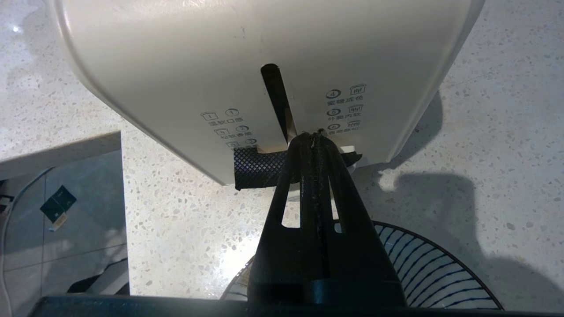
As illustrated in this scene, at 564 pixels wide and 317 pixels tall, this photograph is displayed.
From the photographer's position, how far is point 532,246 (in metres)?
0.189

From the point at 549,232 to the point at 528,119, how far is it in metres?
0.083

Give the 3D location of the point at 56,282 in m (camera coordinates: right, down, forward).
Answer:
(-0.821, 0.449, 1.015)

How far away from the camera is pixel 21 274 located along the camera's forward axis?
3.403 feet

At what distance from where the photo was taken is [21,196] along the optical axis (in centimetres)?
112.1

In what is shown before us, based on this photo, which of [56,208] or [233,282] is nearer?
[233,282]

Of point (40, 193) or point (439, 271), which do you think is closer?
point (439, 271)

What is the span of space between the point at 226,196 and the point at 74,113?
0.547ft

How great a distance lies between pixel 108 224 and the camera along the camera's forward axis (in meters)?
1.055

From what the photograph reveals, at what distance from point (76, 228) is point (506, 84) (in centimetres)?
131.3

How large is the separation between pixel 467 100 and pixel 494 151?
1.73 inches

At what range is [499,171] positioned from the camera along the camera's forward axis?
0.205 metres

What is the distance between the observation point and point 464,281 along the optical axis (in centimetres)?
16.9

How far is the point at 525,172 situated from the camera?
0.202m

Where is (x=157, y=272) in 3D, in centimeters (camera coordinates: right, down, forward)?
(-9.4, 8.5, 21.1)

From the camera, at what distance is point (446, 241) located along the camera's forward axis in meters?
0.195

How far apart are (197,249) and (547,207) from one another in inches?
9.78

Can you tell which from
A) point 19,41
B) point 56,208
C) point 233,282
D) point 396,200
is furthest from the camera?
point 56,208

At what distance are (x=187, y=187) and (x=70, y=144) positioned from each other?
12.2 cm

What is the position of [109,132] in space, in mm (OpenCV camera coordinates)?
(-154, -23, 249)

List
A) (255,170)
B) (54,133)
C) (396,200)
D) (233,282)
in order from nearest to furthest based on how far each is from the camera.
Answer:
(255,170) → (233,282) → (396,200) → (54,133)

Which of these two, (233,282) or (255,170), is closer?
(255,170)

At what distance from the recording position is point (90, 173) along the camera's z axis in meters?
1.118
